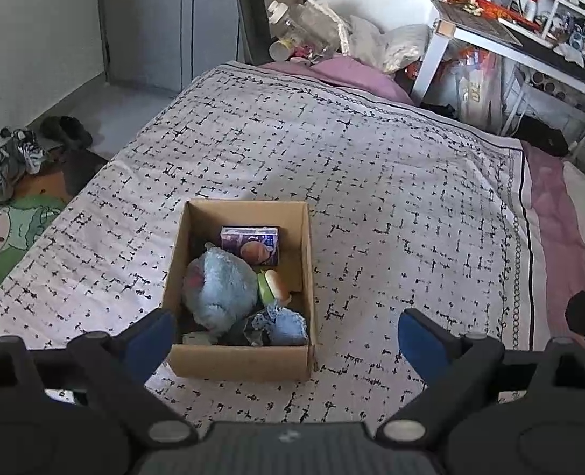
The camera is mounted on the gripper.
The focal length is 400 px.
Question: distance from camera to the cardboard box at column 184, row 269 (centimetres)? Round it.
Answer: 46 cm

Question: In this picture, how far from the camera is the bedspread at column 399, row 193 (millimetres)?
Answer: 643 mm

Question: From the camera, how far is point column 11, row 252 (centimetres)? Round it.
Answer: 100 cm

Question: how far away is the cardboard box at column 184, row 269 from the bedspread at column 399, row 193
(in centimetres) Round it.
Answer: 37 cm

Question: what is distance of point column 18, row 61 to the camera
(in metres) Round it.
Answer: 1.14 m

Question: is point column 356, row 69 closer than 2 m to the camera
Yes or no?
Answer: yes

